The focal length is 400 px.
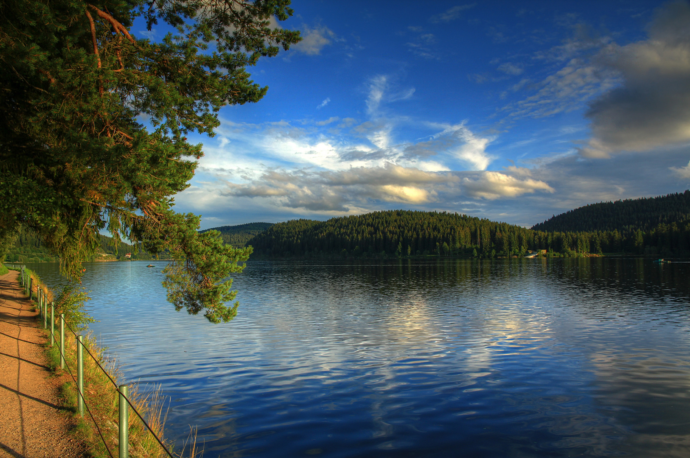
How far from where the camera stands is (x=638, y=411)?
480 inches

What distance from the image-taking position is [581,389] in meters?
14.0

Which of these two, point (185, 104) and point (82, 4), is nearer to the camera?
point (82, 4)

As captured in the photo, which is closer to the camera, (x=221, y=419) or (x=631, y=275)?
(x=221, y=419)

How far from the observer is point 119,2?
12.5 metres

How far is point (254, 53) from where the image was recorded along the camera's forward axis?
1399 centimetres

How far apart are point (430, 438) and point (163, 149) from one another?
10641mm

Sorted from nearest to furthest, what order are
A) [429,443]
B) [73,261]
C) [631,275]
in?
[429,443], [73,261], [631,275]

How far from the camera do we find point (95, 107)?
34.9 feet

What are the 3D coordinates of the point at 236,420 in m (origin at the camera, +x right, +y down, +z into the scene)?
(-3.16, 5.58, 11.70)

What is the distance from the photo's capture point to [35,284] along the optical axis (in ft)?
116

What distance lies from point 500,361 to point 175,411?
1322cm

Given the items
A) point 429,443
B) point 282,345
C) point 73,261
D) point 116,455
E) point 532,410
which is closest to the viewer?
point 116,455

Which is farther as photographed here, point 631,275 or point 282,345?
point 631,275

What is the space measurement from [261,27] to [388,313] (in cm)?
2348

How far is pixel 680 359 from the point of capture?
1755 cm

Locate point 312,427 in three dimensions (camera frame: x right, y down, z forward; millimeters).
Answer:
(-900, 5575, 11289)

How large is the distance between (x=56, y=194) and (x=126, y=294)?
3979 centimetres

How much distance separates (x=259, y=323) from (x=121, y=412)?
22.8 metres

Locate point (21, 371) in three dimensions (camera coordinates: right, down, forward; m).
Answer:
(-9.46, 4.16, 11.73)

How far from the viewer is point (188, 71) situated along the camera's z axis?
13266mm

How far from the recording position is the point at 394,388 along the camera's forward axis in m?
14.3

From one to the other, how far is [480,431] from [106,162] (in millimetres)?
12246
